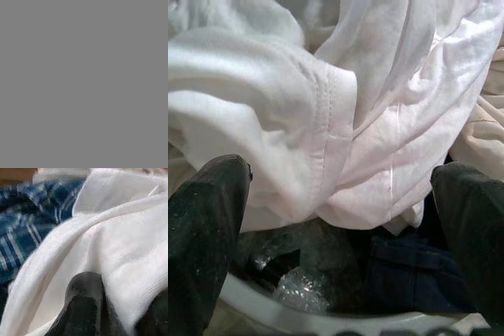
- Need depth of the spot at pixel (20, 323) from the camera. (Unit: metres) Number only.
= 0.11
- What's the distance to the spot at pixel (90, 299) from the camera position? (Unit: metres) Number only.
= 0.07
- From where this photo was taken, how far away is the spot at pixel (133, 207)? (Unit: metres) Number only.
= 0.12
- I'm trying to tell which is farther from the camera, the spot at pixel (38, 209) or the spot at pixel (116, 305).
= spot at pixel (38, 209)
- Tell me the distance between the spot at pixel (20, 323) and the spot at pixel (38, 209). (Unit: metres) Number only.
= 0.12
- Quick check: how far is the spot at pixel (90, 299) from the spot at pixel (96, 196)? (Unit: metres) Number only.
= 0.16
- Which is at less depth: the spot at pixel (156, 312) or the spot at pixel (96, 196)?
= spot at pixel (156, 312)
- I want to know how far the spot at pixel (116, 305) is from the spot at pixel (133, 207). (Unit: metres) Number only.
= 0.06
